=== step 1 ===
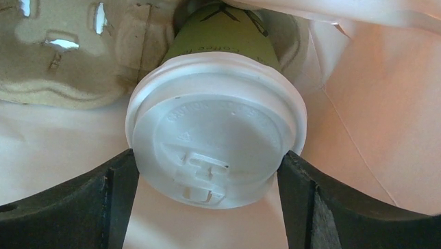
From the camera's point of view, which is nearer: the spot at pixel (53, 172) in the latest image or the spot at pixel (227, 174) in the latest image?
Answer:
the spot at pixel (227, 174) in the latest image
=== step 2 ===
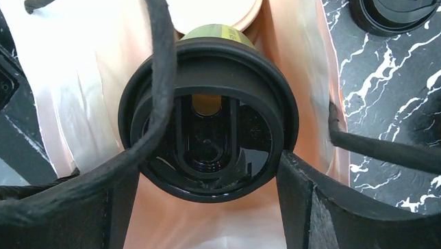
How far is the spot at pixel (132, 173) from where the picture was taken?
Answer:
approx. 13.4 centimetres
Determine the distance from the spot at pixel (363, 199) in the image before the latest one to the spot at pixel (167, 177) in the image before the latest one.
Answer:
approx. 8.8 centimetres
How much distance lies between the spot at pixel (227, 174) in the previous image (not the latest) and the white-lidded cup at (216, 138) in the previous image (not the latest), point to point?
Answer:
approx. 2.3 centimetres
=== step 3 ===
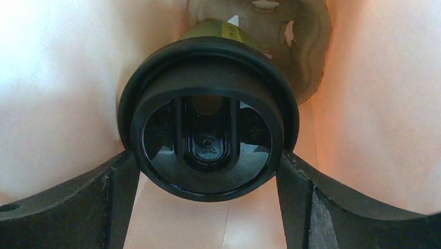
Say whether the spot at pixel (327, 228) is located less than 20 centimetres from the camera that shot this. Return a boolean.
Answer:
true
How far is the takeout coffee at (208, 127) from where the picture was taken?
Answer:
approx. 13.7 centimetres
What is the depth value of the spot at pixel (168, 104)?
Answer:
approx. 12.7 centimetres
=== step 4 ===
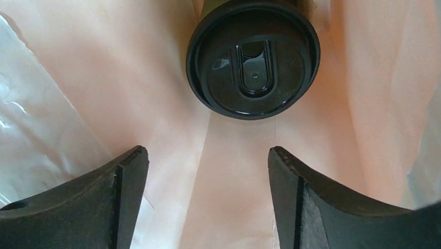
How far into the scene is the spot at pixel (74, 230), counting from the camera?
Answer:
approx. 7.6 centimetres
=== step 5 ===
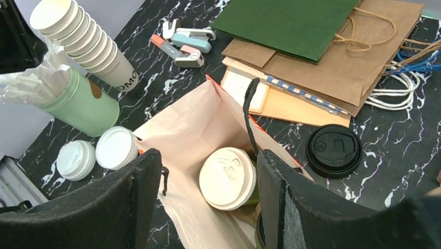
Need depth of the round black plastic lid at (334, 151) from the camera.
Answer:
approx. 47.7 centimetres
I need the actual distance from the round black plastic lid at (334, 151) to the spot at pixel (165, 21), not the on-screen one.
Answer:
approx. 52.4 centimetres
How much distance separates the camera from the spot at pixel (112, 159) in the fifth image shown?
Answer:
approx. 61.5 centimetres
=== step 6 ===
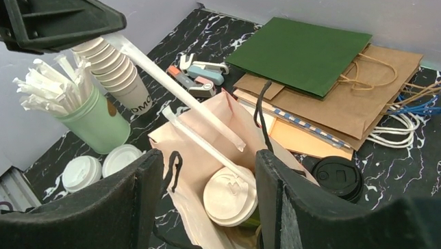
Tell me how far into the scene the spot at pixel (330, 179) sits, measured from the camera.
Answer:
approx. 49.5 centimetres
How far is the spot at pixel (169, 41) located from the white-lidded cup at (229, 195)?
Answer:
approx. 61.9 centimetres
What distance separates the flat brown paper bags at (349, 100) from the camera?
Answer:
approx. 56.0 centimetres
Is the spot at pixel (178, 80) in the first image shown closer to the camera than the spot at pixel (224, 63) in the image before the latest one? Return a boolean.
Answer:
true
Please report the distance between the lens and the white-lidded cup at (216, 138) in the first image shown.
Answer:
approx. 12.7 centimetres
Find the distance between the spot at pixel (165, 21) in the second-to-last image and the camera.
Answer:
approx. 75.3 centimetres
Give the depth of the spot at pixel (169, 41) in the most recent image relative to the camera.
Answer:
approx. 90.9 centimetres
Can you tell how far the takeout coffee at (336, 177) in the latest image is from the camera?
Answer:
approx. 49.3 centimetres
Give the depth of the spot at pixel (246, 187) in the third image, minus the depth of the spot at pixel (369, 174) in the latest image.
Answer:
-37.5 centimetres
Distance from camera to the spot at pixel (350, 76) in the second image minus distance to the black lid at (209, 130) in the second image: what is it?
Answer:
approx. 21.8 centimetres
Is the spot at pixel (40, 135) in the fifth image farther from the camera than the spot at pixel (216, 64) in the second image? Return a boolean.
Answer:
true
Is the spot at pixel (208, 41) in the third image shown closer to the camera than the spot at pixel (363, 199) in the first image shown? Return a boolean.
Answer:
false
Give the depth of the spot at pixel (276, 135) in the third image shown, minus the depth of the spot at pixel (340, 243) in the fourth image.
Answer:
6.5 centimetres
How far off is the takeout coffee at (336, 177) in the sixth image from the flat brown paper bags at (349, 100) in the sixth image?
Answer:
approx. 15.9 centimetres
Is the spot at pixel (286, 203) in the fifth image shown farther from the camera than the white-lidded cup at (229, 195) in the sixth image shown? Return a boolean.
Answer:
false
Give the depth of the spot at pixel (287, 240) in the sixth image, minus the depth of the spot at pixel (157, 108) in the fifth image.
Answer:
-59.8 centimetres
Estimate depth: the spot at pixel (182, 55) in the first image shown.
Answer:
approx. 12.4 centimetres
